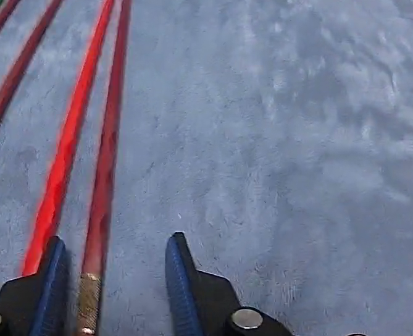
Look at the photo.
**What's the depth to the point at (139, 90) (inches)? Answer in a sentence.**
The camera is 6.7 inches from the point at (139, 90).

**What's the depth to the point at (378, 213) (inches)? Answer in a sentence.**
The camera is 5.8 inches from the point at (378, 213).

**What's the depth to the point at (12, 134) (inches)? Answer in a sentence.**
The camera is 5.8 inches from the point at (12, 134).

